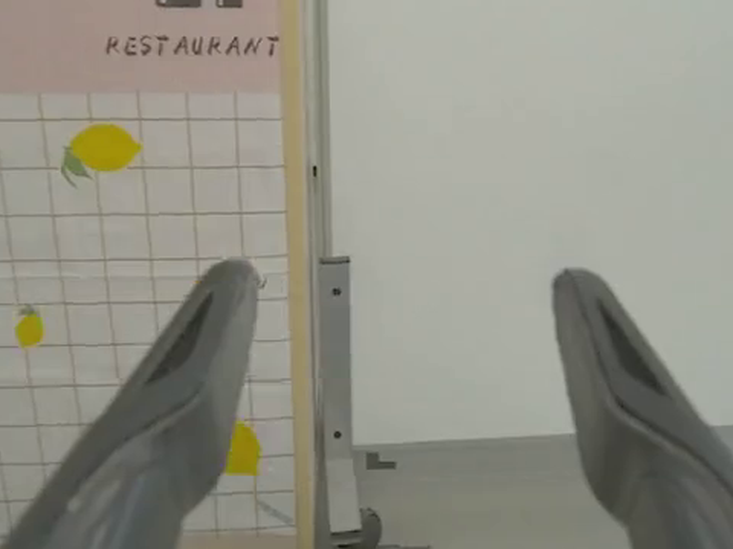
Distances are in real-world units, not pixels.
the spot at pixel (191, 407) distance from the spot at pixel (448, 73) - 0.92 m
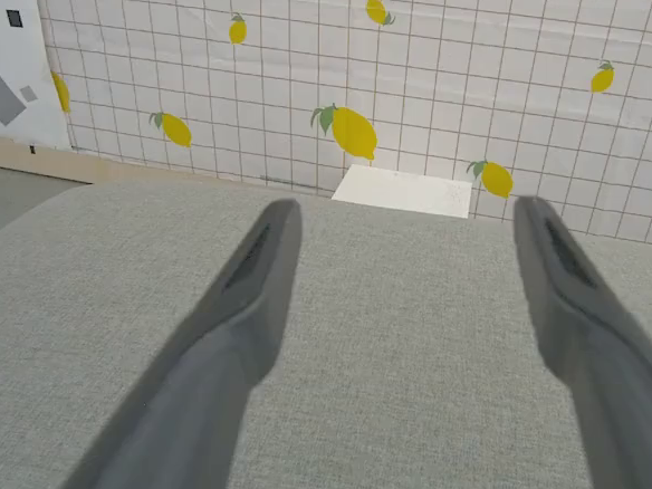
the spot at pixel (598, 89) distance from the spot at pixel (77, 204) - 0.72 m
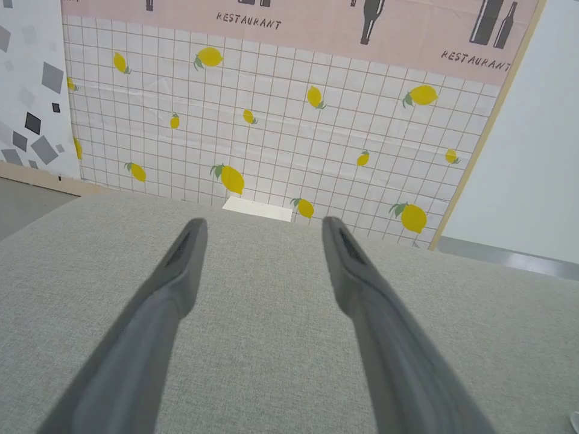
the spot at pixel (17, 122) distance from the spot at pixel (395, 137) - 1.27 m
